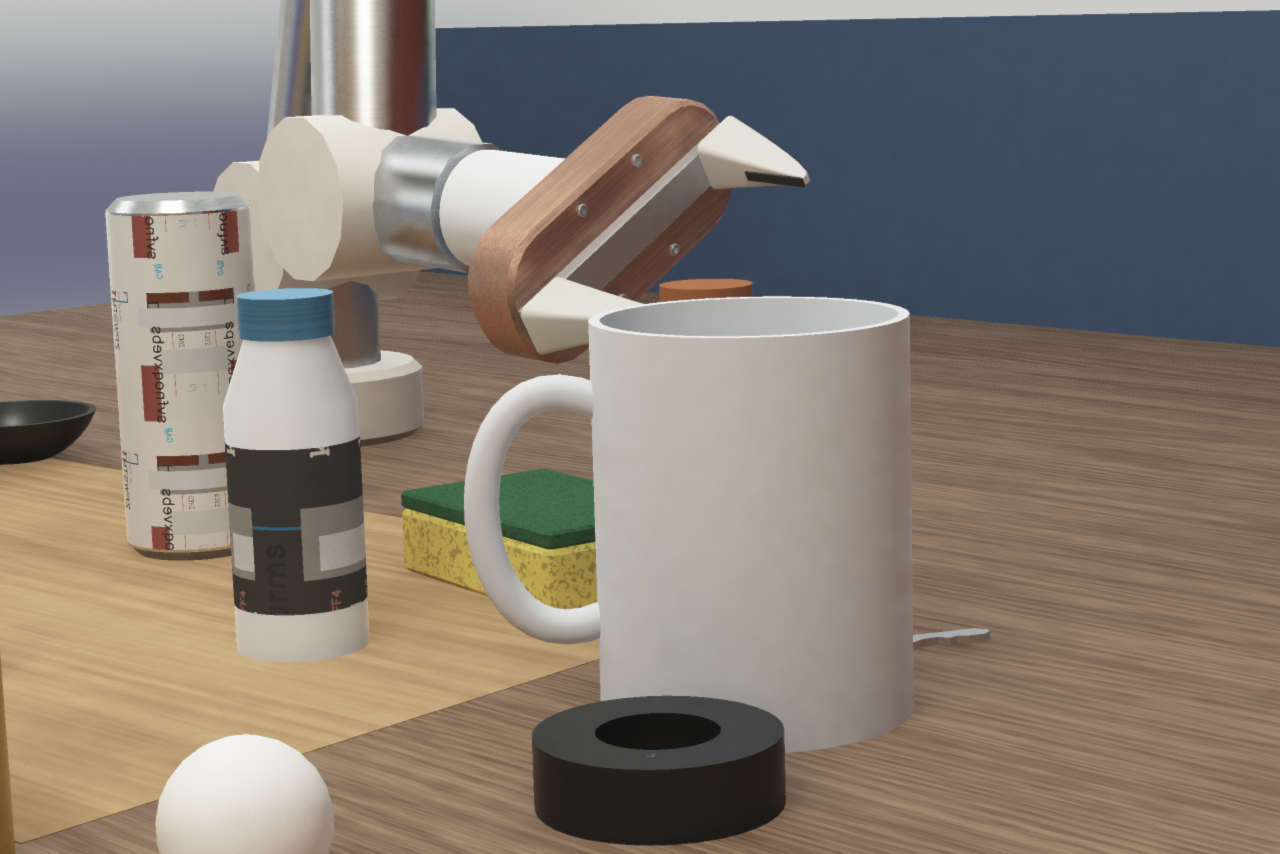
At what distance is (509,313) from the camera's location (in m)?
0.934

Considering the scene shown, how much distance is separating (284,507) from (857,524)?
196 mm

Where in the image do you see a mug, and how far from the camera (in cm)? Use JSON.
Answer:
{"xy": [735, 509], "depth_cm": 65.0}

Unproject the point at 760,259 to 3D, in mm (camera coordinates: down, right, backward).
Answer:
(-113, 81, -1649)

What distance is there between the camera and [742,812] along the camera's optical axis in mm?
597

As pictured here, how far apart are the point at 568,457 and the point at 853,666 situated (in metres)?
0.451

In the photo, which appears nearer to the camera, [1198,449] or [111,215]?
[111,215]

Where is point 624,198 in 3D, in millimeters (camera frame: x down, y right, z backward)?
(-90, -6, -964)

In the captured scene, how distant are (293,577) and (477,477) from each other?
10.6cm

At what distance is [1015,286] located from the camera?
150.0 cm

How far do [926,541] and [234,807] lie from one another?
42.6 cm

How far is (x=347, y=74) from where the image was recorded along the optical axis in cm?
105.3

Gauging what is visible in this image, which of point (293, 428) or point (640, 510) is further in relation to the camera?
point (293, 428)

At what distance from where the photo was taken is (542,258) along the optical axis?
3.078 feet

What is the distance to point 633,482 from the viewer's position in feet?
2.176

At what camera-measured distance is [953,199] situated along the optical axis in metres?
1.524

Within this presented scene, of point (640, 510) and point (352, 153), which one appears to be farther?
point (352, 153)

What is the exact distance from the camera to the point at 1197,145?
1394 mm
